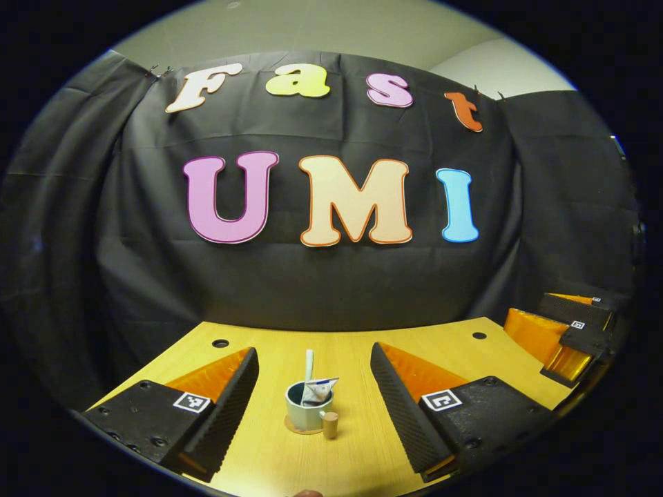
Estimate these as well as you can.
distance camera to the surface at (449,226) ... 26.4 inches
the surface at (280,209) distance from viewpoint ... 24.2 inches
viewer distance to the surface at (298,324) ... 26.6 inches
the surface at (403,356) or the surface at (130,275) nearer camera ... the surface at (403,356)
